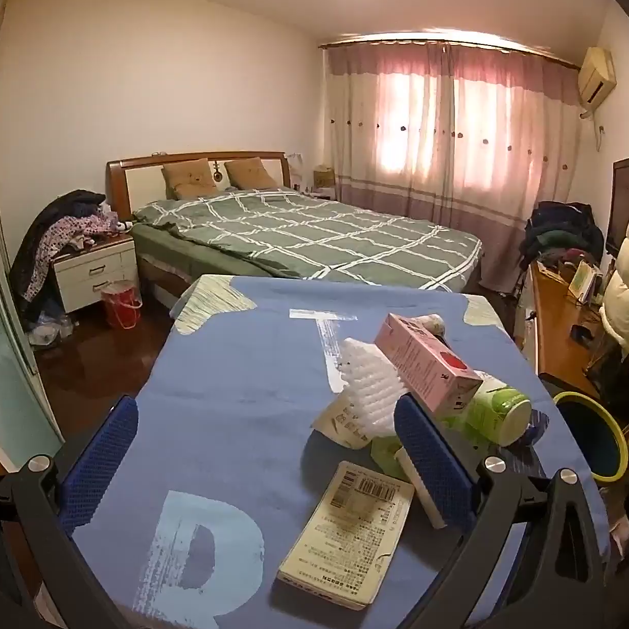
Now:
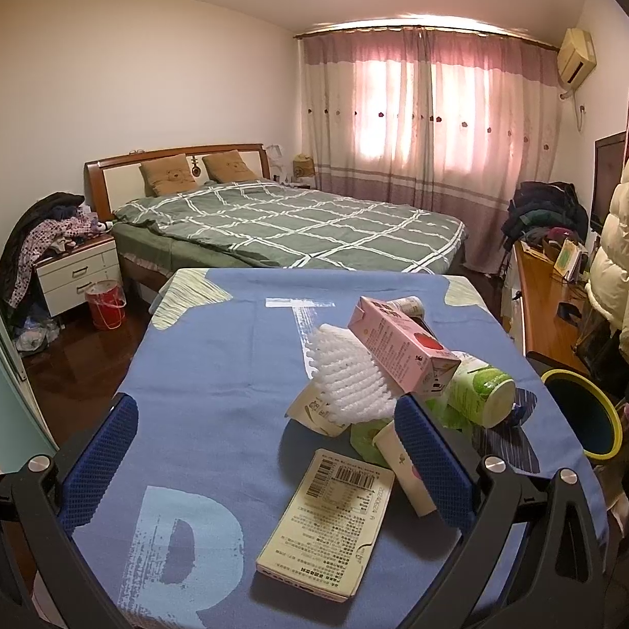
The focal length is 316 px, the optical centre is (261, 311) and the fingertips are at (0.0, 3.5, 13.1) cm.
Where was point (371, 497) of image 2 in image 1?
[391, 509]
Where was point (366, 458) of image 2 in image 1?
[386, 471]
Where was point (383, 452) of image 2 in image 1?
[404, 466]
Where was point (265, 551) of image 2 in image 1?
[288, 558]
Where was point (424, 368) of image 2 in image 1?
[449, 386]
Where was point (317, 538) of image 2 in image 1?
[339, 547]
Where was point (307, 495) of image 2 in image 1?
[331, 506]
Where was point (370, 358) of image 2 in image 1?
[396, 374]
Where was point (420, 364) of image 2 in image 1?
[446, 382]
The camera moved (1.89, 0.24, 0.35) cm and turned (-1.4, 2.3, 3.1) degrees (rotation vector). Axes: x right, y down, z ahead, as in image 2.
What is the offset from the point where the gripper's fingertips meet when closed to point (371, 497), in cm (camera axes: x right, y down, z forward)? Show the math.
Match in image 1: (391, 509)
Lens distortion: too large to triangulate
Depth: about 21.0 cm
Right of the camera: about 8.8 cm
Down from the camera: about 14.9 cm
From the fingertips = (right, down, depth) - fingertips = (8.8, 14.9, 21.0) - (0.0, 3.5, 13.1) = (8.8, 11.4, 7.9) cm
Would the fingertips close on that exact spot? no
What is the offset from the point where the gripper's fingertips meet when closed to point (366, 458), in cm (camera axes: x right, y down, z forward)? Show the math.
Match in image 1: (386, 471)
Lens distortion: too large to triangulate
Depth: about 27.2 cm
Right of the camera: about 10.3 cm
Down from the camera: about 14.3 cm
From the fingertips = (right, down, depth) - fingertips = (10.3, 14.3, 27.2) - (0.0, 3.5, 13.1) = (10.3, 10.8, 14.1) cm
Would the fingertips close on that exact spot? no
